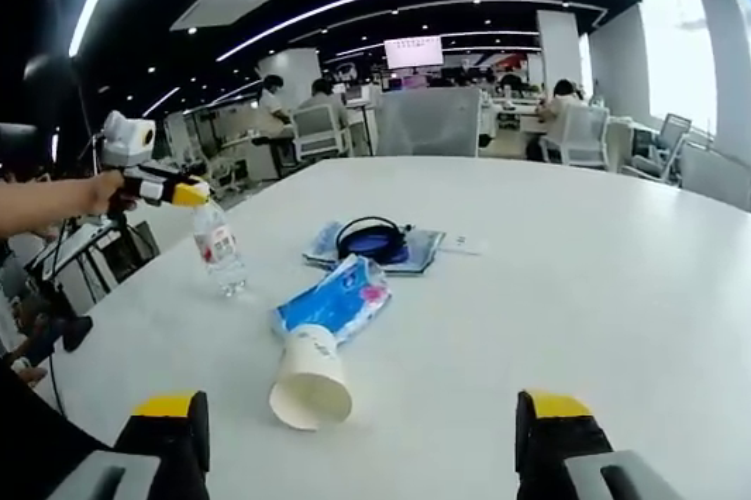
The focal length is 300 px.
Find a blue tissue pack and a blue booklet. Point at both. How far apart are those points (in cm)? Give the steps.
Blue tissue pack: pixel (337, 299), depth ≈ 36.3 cm
Blue booklet: pixel (416, 250), depth ≈ 45.0 cm
Offset in the image plane ≈ 13.2 cm
Depth offset = 45.0 − 36.3 = 8.7 cm
Distance = √(offset in the image plane² + depth offset²) = √(13.2² + 8.7²) = 15.8 cm
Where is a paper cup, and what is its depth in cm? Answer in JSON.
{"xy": [310, 380], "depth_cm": 22.2}
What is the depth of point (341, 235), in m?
0.561
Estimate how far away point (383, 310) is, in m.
0.372
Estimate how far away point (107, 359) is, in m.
0.361
